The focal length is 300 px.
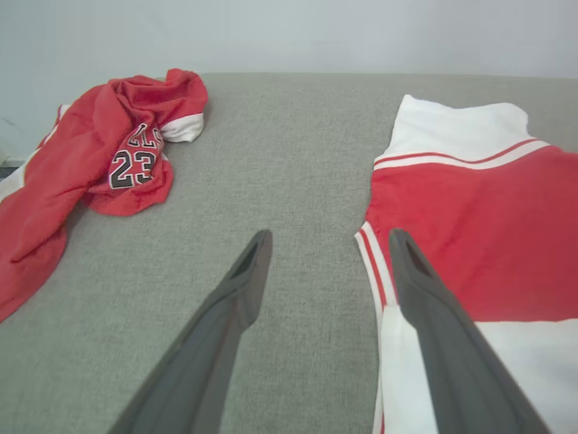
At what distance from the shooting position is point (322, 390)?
16.6cm

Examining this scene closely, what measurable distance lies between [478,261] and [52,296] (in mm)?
316

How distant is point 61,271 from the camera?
24.8 centimetres

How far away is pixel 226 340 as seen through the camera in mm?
74

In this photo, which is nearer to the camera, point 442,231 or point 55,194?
point 442,231

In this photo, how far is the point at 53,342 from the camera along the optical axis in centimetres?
21.4

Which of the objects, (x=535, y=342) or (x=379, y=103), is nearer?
(x=535, y=342)

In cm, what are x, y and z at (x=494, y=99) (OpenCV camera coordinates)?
(23.3, -13.4, 30.6)

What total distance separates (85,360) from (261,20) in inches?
21.36

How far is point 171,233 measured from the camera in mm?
249

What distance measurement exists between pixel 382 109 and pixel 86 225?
30.6cm

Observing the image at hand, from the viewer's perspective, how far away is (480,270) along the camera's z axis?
18.5 centimetres

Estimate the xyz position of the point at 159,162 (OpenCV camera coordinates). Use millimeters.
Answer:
(-118, -50, 289)

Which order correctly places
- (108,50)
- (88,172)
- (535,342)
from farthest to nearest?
(108,50), (88,172), (535,342)

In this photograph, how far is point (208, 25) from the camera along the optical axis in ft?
1.777

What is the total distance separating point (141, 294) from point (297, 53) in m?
0.499

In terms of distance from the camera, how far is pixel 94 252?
253 mm

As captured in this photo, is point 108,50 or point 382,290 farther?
point 108,50

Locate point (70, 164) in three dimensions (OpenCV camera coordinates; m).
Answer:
(-0.194, -0.046, 0.285)

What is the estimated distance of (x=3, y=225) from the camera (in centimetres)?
27.3

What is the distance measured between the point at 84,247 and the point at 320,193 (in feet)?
0.655

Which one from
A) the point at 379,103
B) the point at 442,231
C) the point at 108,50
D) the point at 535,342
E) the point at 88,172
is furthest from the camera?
the point at 108,50

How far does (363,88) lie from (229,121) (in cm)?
16.4
